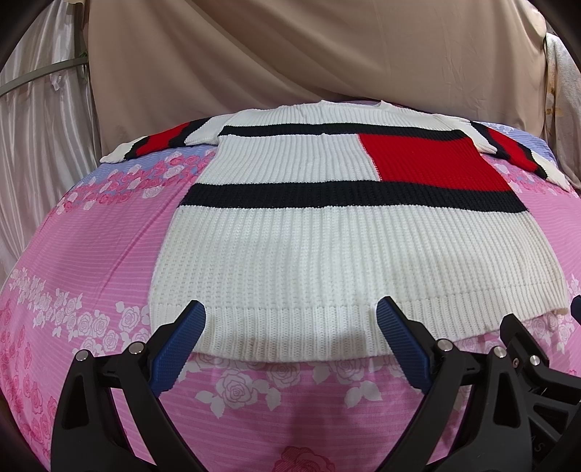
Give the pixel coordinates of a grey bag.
Not in frame.
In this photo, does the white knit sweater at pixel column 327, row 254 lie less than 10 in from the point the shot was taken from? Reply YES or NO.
YES.
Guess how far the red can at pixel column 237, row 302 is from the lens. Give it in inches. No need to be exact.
Can't see any red can.
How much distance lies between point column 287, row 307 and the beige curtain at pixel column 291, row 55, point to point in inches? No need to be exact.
Around 22 in.
